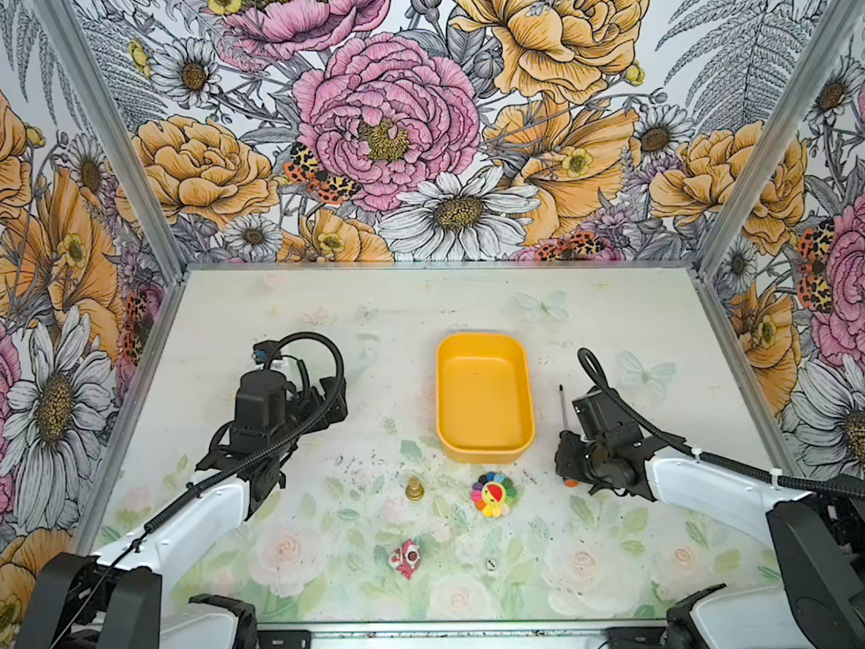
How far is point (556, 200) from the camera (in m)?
1.155
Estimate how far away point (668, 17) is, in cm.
88.1
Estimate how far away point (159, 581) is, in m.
0.441
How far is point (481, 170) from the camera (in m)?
1.092
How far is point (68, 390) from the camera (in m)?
0.901
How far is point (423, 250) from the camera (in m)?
1.258
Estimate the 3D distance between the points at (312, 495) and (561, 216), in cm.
74.5
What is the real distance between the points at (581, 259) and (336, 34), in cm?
71.9
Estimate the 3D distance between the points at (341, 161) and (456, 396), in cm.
49.9
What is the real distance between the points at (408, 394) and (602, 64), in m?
0.663
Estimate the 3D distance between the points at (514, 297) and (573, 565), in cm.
54.1
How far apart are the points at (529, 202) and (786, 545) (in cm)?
81.6
